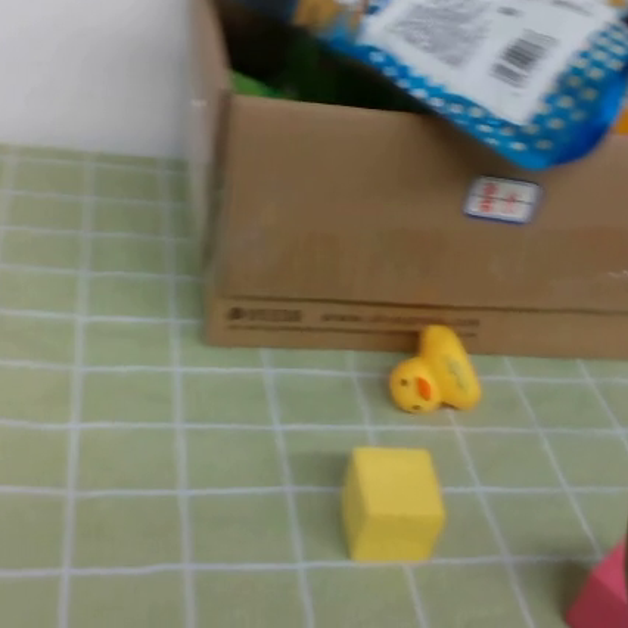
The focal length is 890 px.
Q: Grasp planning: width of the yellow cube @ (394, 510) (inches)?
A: 1.9 in
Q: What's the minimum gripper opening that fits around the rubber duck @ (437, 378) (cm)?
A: 4.3 cm
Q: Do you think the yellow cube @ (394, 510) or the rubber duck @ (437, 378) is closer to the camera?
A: The yellow cube
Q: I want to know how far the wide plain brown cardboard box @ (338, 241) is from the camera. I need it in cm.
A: 45.8 cm
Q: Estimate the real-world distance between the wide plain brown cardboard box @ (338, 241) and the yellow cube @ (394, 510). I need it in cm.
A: 14.4 cm
